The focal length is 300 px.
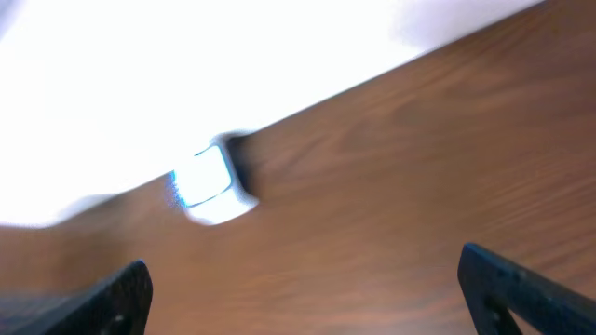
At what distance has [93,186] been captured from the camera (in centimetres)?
70.7

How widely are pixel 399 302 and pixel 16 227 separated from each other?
111.7 centimetres

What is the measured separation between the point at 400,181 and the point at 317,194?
13.0 cm

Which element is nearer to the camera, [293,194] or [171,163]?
[293,194]

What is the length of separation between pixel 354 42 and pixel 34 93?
0.409 meters

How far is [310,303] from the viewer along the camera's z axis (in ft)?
1.447

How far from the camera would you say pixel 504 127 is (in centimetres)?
37.2

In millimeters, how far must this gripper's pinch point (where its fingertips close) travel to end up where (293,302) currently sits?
400

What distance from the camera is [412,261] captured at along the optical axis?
386 millimetres

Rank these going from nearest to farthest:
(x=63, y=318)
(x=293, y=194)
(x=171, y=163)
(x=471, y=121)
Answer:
(x=63, y=318) → (x=471, y=121) → (x=293, y=194) → (x=171, y=163)

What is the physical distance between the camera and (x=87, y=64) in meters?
0.340

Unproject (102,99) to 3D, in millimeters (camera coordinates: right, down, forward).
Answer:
(-258, -90, 402)

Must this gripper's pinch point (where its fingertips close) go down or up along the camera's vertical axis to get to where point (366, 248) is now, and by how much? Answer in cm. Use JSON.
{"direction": "down", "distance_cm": 8.0}

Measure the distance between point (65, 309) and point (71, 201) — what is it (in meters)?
0.903

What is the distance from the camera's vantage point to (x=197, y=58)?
352 mm

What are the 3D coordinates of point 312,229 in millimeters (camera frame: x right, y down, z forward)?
(27, 98, 471)

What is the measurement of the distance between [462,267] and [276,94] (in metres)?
0.393

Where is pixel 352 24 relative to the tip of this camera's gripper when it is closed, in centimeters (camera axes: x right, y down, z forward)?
(6.7, -20.1, 25.8)

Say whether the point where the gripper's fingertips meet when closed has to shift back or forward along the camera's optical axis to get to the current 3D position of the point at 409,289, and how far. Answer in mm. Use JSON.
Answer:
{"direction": "forward", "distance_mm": 283}

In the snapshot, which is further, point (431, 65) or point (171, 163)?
point (171, 163)

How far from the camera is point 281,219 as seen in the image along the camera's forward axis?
505 mm

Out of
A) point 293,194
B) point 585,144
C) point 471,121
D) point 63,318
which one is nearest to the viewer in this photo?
point 63,318

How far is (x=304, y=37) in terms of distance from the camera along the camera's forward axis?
35.4 cm

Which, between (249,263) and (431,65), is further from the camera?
(249,263)

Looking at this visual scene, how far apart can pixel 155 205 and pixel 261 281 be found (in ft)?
1.126

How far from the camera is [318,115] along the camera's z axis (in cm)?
52.2

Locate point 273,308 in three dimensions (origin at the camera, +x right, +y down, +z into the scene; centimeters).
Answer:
(-3.4, 22.2, 47.0)
